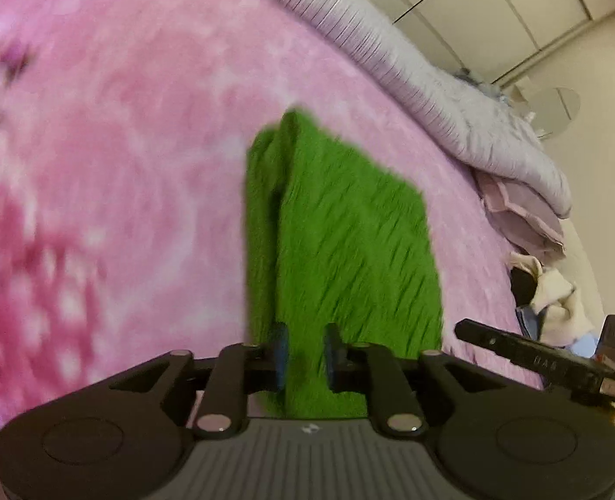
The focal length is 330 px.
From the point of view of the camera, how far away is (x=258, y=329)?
19.7 centimetres

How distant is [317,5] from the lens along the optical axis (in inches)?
23.66

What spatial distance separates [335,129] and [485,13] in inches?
87.09

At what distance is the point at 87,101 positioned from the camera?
18.5 cm

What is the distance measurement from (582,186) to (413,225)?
1646 mm

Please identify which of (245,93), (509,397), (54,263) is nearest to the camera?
(509,397)

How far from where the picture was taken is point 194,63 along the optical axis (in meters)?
0.305

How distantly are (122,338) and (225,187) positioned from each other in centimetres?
14.3

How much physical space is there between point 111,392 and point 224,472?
37mm

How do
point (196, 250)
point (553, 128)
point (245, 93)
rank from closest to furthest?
point (196, 250) → point (245, 93) → point (553, 128)

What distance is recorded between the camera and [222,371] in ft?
0.267

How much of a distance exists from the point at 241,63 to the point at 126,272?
33.1cm

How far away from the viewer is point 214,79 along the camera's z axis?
313mm

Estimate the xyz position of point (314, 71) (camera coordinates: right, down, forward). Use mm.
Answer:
(11, -321, 522)

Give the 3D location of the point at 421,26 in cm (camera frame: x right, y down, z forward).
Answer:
(79.5, -156.7, 178.9)

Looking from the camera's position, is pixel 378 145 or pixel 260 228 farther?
pixel 378 145

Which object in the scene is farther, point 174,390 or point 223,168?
point 223,168

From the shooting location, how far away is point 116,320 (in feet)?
0.480

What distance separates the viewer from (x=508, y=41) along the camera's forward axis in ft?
5.568

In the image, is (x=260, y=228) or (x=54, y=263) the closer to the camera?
(x=54, y=263)

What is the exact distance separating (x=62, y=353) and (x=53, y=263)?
47 mm

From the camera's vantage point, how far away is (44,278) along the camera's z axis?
125 millimetres

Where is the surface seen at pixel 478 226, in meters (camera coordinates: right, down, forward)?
(0.481, -0.066, 0.823)
